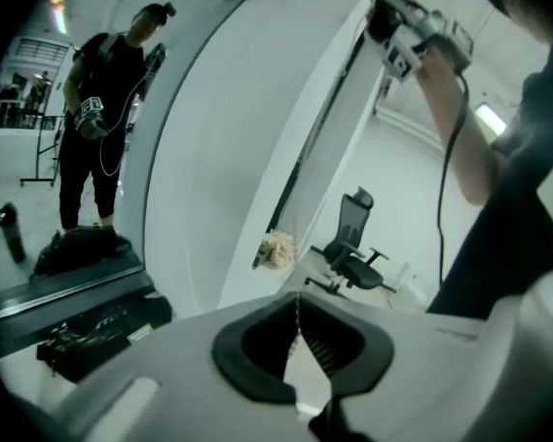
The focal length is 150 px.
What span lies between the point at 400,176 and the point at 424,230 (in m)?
0.977

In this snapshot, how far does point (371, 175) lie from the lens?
194.4 cm

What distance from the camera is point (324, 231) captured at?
91.07 inches

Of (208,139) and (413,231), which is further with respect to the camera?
(413,231)

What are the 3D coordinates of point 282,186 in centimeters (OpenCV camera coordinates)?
(1.2, -6.6, 27.4)

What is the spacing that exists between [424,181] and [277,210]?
96.01 inches

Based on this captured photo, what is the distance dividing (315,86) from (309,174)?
31.12 inches

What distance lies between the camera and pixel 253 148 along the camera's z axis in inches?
8.09

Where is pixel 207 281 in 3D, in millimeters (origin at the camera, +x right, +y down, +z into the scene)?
(-142, 124, 277)

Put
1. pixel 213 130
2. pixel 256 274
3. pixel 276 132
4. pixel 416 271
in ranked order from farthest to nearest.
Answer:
pixel 416 271, pixel 256 274, pixel 213 130, pixel 276 132

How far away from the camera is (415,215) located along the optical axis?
1.739 meters

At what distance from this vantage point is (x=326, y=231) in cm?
230.2

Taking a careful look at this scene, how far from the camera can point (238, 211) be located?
0.228 metres

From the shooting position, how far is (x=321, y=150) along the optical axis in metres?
0.895

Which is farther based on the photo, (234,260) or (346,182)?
(346,182)

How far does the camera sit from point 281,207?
103.9 cm

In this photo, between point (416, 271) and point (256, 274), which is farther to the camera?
point (416, 271)

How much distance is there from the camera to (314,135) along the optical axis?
894mm

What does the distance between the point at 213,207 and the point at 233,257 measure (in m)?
0.092

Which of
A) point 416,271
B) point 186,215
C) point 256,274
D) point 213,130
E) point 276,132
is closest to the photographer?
point 276,132

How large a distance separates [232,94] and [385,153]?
2.525 metres

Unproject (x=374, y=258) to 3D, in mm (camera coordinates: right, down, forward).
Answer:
(1001, 392, 1295)

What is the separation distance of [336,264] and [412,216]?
179.8 cm
